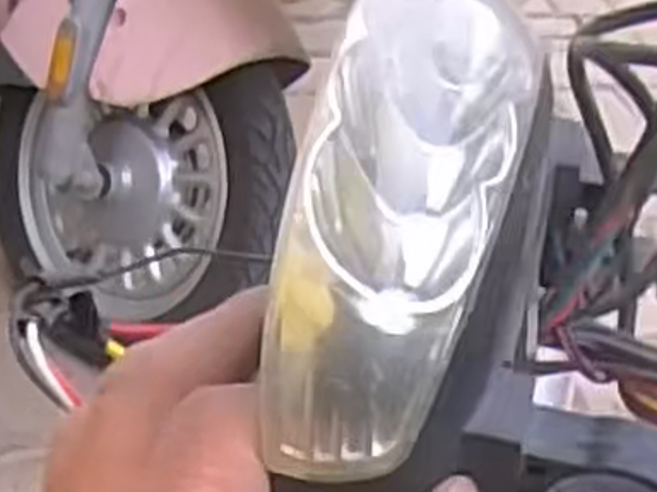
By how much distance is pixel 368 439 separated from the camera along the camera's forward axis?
203 millimetres

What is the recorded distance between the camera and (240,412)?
0.202 meters

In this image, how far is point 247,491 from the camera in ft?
0.661

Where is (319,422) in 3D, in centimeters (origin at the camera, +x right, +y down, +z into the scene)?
(-0.2, 2.9, 20.2)

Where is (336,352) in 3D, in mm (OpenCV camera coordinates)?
(1, 18, 203)

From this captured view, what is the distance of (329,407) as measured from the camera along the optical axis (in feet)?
0.662

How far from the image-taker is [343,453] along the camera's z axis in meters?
0.203

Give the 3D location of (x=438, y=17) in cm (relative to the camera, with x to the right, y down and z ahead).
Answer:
(2.0, -4.1, 22.4)

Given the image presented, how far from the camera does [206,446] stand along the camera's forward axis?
0.200m

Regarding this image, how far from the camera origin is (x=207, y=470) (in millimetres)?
199

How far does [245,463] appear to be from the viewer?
0.662 feet

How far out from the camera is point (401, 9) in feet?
0.724
